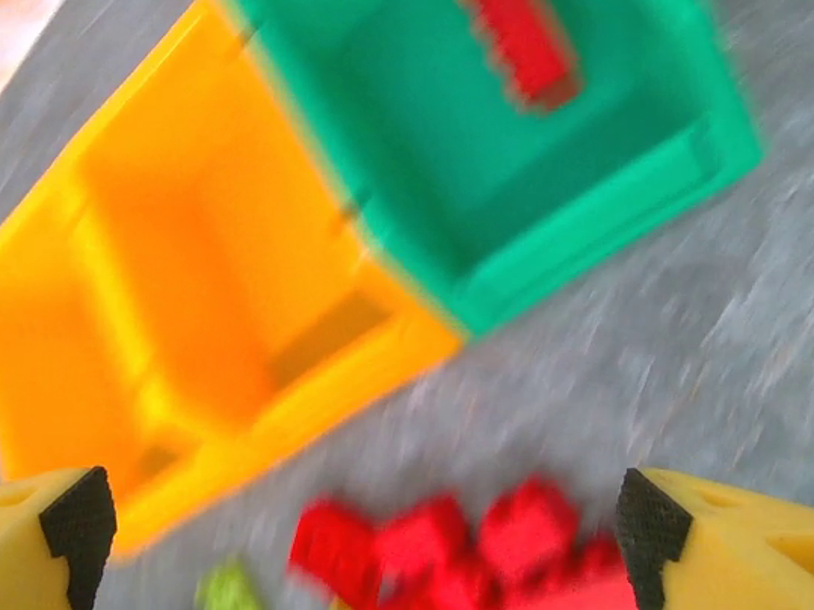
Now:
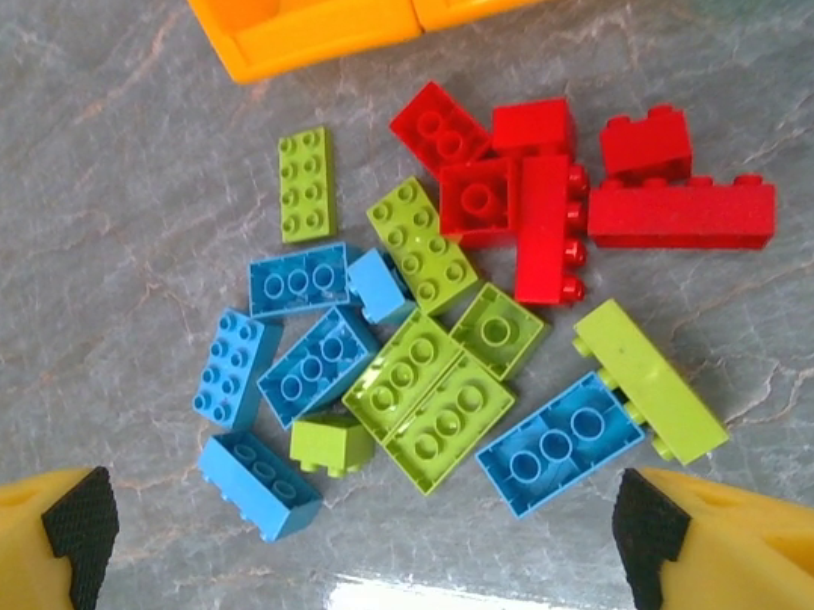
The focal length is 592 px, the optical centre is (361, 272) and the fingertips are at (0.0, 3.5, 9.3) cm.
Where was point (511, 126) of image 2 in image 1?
[400, 540]
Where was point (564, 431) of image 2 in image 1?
out of view
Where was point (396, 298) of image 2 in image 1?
out of view
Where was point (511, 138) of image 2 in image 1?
[405, 557]
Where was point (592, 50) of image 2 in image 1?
[428, 417]
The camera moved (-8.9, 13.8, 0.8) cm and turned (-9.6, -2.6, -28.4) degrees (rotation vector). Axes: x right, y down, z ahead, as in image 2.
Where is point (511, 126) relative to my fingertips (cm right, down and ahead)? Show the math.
Same point in image 1: (400, 540)
Lens distortion: small
Without the rotation = (400, 540) rotated by (9.6, 2.6, 28.4) degrees = (322, 425)
Shift in y = 425 - 126 = 299 px
Pixels from centre = 425 - 272 = 153 px
Depth = (focal length * move down - pixels from centre * move ahead) / shift = (592 * 13.8 - 153 * 0.8) / 299 = (8169.6 - 122.4) / 299 = 8047.2 / 299 = 26.9 cm
Right of the camera = (x - centre x) * depth / focal length = (511 - 361) * 26.9 / 592 = 6.8 cm
Down from the camera = (y - centre y) * depth / focal length = (126 - 272) * 26.9 / 592 = -6.6 cm
Offset = (right, down, depth) - fingertips = (6.8, -6.6, 26.9) - (0.0, 3.5, 9.3) = (6.8, -10.1, 17.6) cm
Would the fingertips close on that exact spot? no
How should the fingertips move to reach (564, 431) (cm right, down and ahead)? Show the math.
Same point in image 1: out of view, so can't triangulate
Depth by eye ≈ 24.5 cm
Right of the camera = (x - centre x) * depth / focal length = (564 - 361) * 24.5 / 592 = 8.4 cm
Down from the camera = (y - centre y) * depth / focal length = (431 - 272) * 24.5 / 592 = 6.6 cm
Offset = (right, down, depth) - fingertips = (8.4, 6.6, 24.5) - (0.0, 3.5, 9.3) = (8.4, 3.1, 15.2) cm
Would the fingertips close on that exact spot? no
